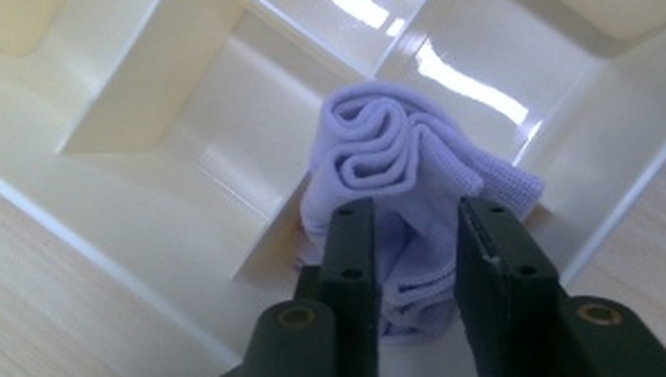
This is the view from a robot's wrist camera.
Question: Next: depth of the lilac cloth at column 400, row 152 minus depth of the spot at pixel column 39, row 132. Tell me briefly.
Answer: -1.8 in, approximately.

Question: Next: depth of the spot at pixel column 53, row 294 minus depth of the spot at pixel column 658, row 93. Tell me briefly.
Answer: 3.3 in, approximately.

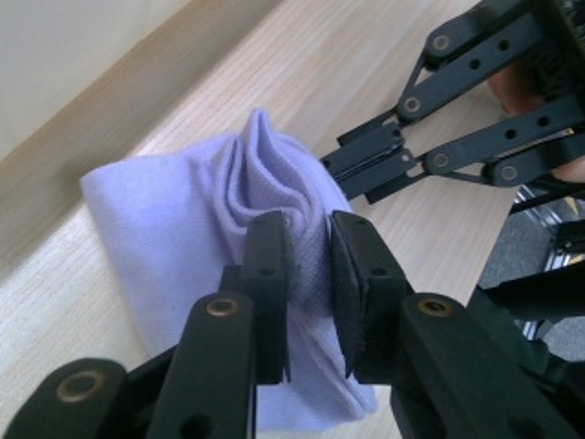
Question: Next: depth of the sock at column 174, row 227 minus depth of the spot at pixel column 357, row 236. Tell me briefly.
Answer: 1.2 in, approximately.

